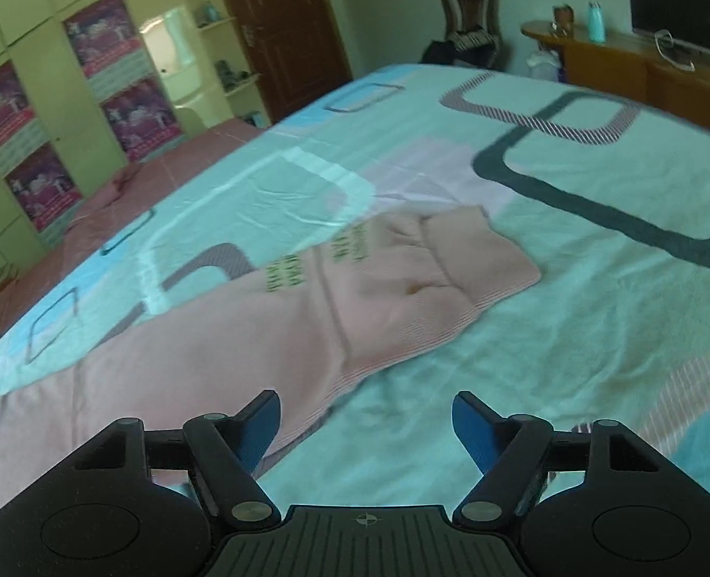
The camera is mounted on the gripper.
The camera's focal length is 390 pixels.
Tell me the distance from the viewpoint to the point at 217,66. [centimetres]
Maybe 226 cm.

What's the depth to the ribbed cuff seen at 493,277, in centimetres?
Around 24 cm.

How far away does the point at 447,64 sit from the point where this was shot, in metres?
Estimated at 1.70 m.

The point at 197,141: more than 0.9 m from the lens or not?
yes

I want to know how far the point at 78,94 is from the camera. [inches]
Around 64 in.

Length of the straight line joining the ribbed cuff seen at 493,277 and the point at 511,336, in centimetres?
Straight line: 5 cm.

